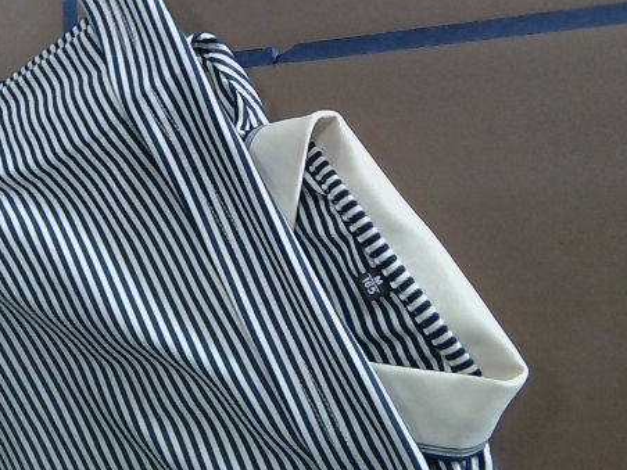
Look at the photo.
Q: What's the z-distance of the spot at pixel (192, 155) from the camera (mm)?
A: Depth: 295 mm.
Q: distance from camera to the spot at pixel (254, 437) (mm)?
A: That's 286 mm.
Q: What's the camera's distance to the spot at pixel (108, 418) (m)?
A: Maybe 0.311 m.
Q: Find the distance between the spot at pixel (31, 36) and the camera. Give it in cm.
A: It's roughly 37.6 cm from the lens.
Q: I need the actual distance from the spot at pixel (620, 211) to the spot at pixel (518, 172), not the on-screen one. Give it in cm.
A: Estimated: 4.8 cm.
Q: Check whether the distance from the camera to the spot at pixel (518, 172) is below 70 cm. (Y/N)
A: Y
